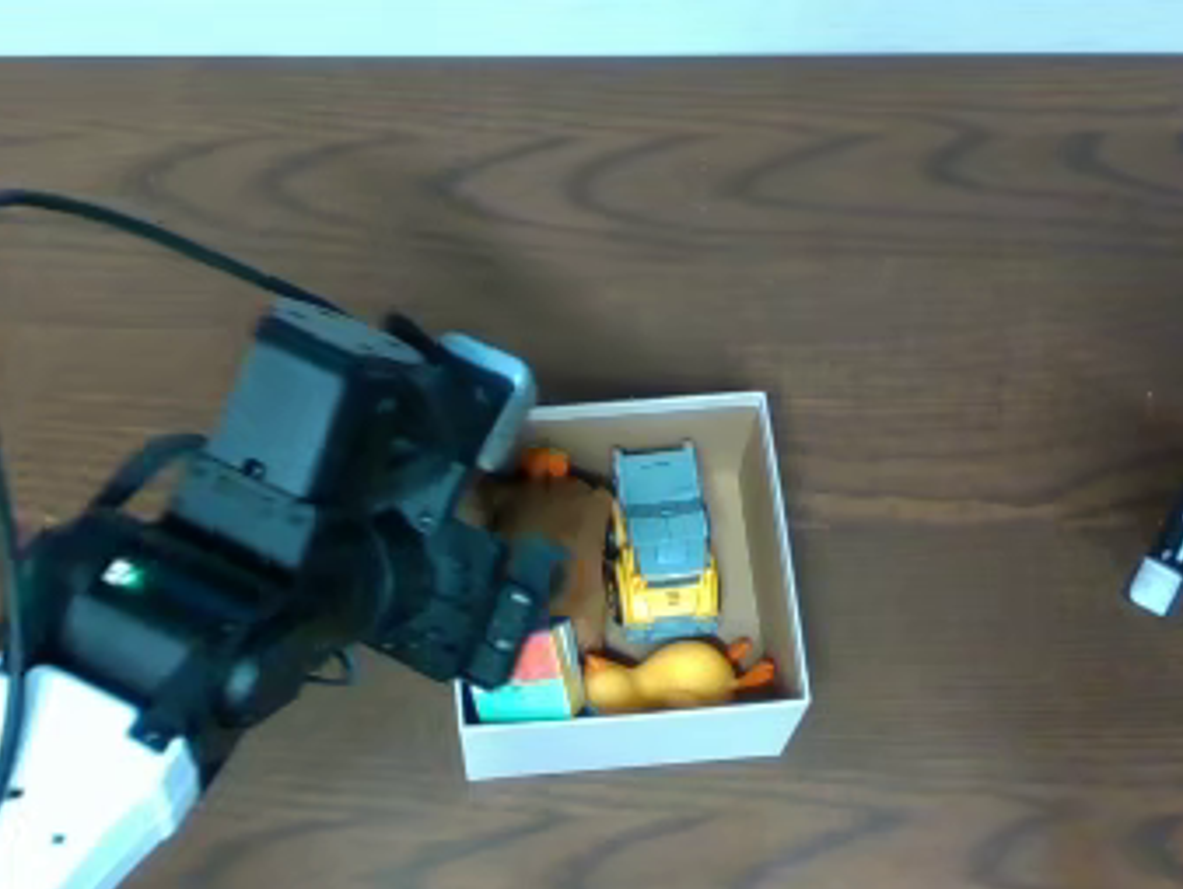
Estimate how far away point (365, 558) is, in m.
0.582
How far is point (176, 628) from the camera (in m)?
0.472
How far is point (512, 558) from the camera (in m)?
0.620
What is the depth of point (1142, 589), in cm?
75.5
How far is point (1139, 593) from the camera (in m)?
0.755
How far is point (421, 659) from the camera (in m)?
0.640
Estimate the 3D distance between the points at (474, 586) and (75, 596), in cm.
19.0
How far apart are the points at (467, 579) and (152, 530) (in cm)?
16.2
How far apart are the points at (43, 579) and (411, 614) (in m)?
0.177
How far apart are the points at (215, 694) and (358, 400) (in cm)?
11.4
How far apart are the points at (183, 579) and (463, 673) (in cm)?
17.5
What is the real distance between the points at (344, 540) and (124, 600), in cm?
11.6
